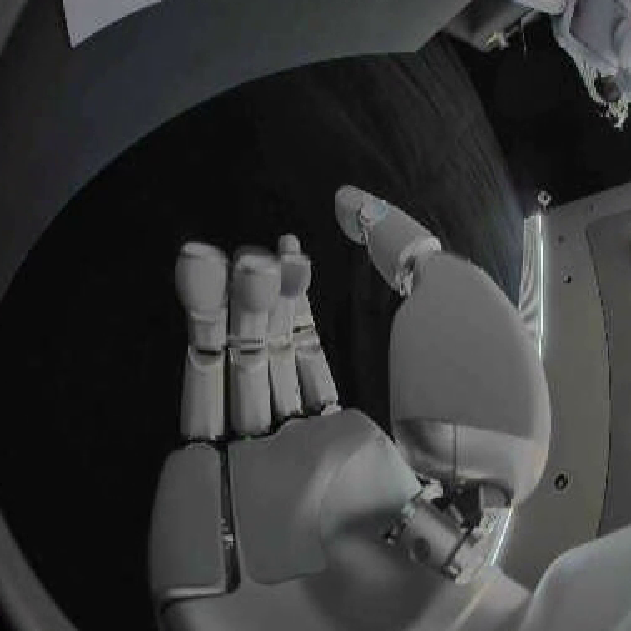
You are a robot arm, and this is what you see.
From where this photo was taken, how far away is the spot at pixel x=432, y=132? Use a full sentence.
The camera is separated from the spot at pixel x=432, y=132 by 1088 mm.
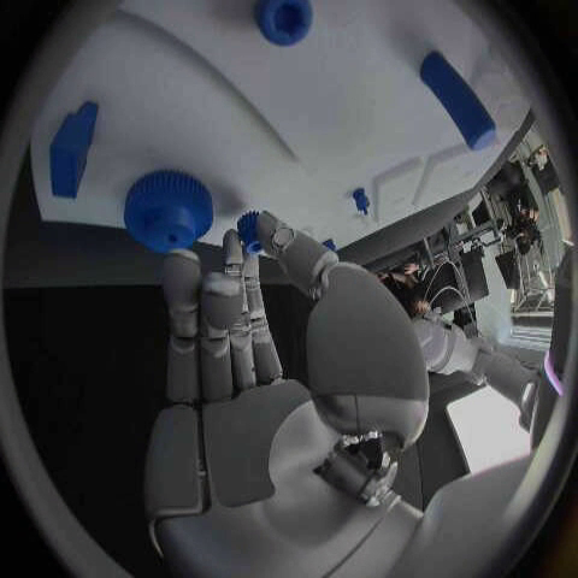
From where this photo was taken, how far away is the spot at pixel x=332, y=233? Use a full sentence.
The camera is separated from the spot at pixel x=332, y=233 by 230 mm.
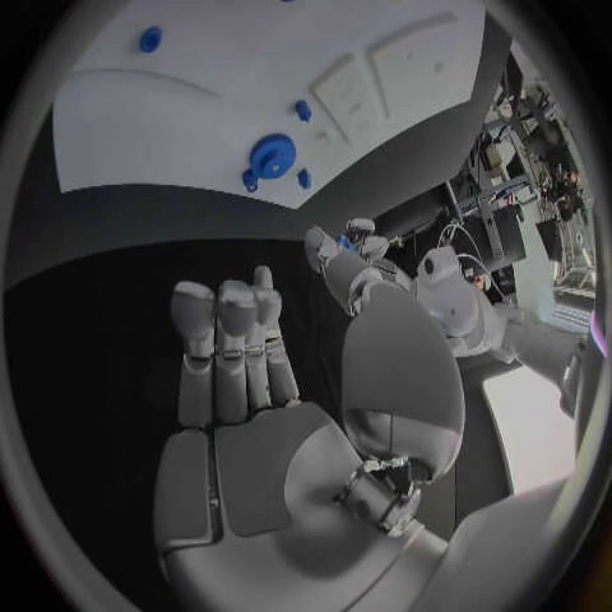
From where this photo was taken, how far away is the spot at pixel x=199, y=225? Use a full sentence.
The camera is separated from the spot at pixel x=199, y=225 by 268 mm.
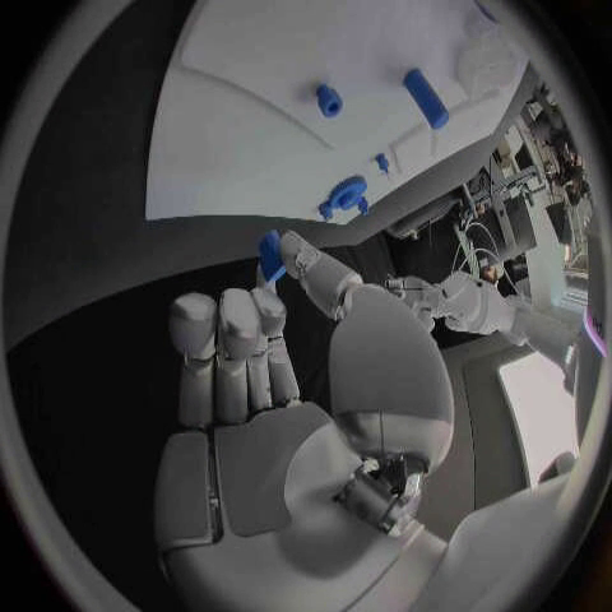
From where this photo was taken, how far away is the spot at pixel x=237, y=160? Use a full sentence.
The camera is separated from the spot at pixel x=237, y=160 by 112 mm.
